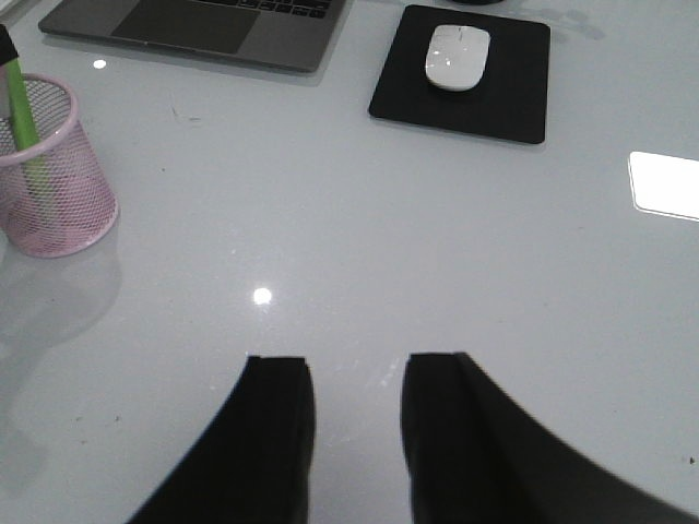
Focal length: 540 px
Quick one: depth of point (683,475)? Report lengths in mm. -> 315 millimeters
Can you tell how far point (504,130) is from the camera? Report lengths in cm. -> 49.6 centimeters
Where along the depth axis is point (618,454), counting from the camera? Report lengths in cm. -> 32.2 centimeters
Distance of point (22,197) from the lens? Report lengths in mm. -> 354 millimeters
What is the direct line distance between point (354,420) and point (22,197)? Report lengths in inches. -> 10.2 inches
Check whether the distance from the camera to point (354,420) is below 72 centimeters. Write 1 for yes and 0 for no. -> 1
